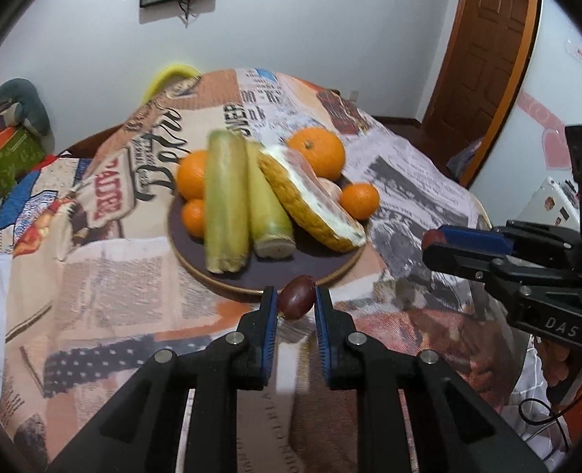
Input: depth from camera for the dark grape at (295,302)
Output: 111 millimeters
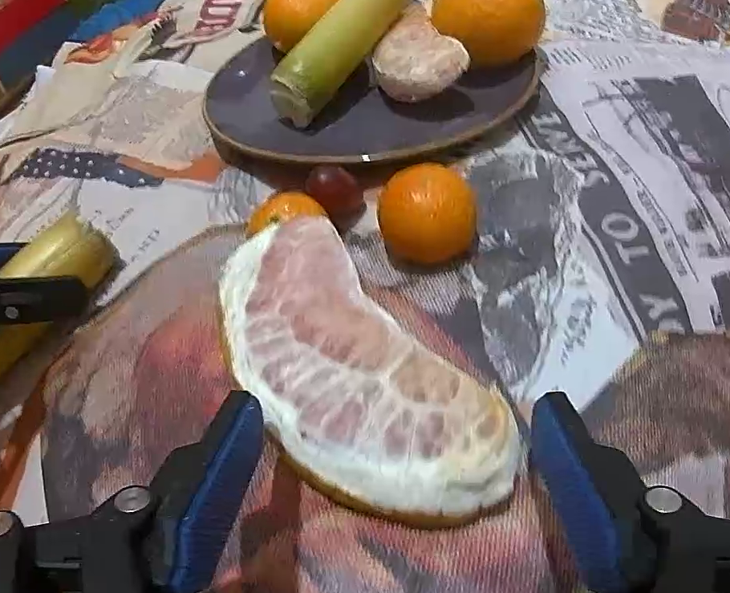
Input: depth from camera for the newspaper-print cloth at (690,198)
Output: 186 millimeters
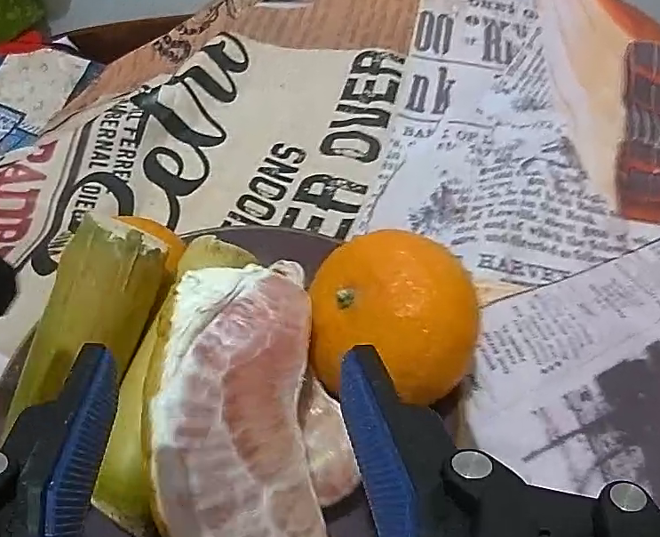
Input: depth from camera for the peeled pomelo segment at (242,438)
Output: 158 millimeters
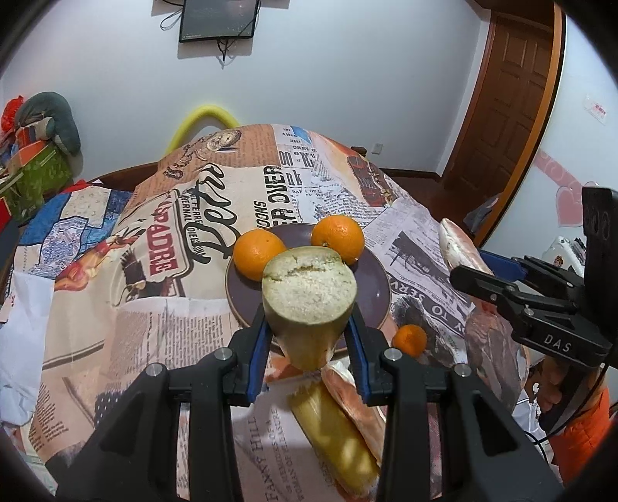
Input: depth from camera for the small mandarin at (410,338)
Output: 215 millimeters
